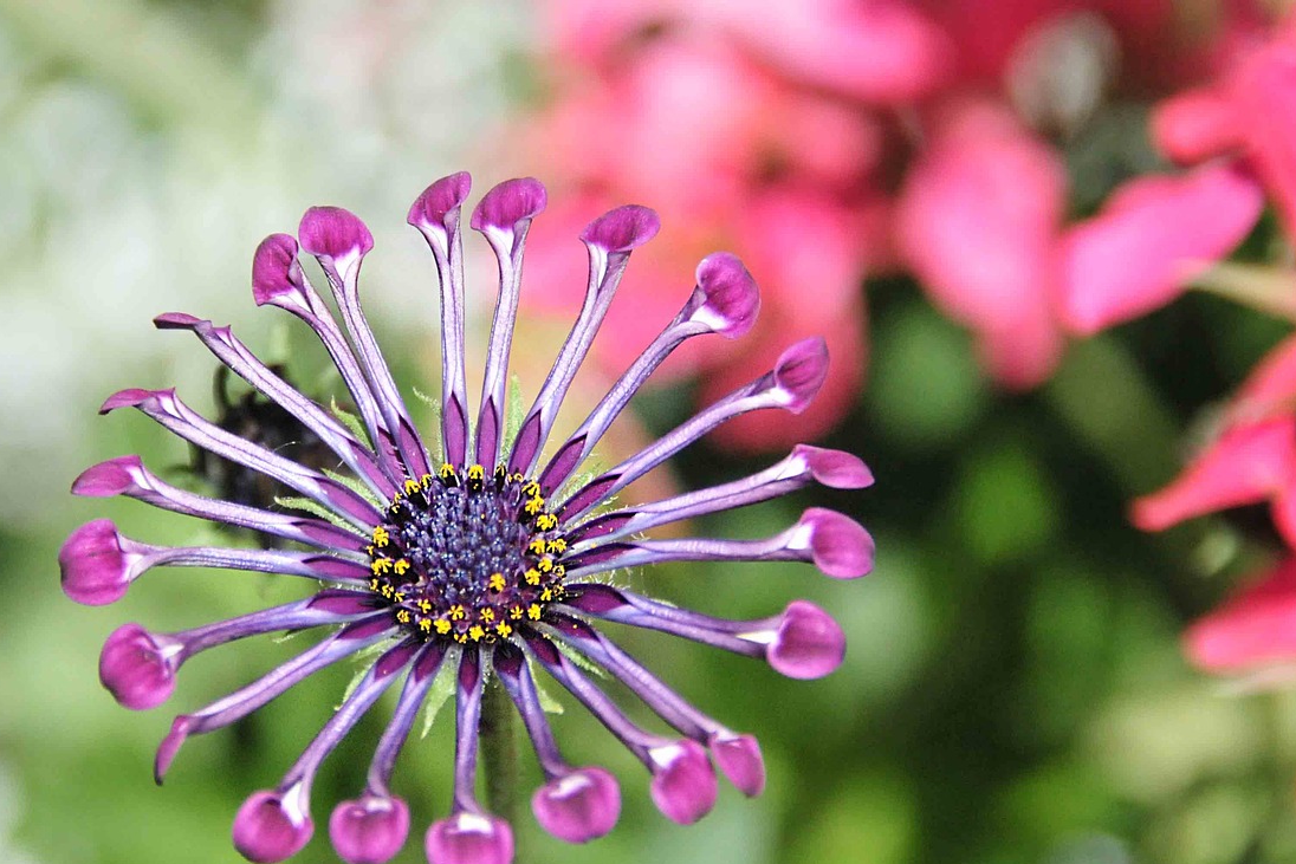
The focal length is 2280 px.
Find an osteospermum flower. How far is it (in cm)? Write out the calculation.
Pixel: (472, 543)
Endpoints: (66, 585), (866, 482)
Size in pixels = √((866 - 66)² + (585 - 482)²) = 807 px
Real size ≈ 5.2 cm
Depth = focal length × real size / size in pixels = 2280 × 5.2 / 807 = 14.7 cm
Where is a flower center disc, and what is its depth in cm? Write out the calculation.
Pixel: (467, 556)
Endpoints: (370, 557), (564, 551)
Size in pixels = √((564 - 370)² + (557 - 551)²) = 194 px
Real size ≈ 1.3 cm
Depth = focal length × real size / size in pixels = 2280 × 1.3 / 194 = 15.3 cm
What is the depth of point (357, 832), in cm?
13.7
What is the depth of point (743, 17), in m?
0.21
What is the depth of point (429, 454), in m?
0.16
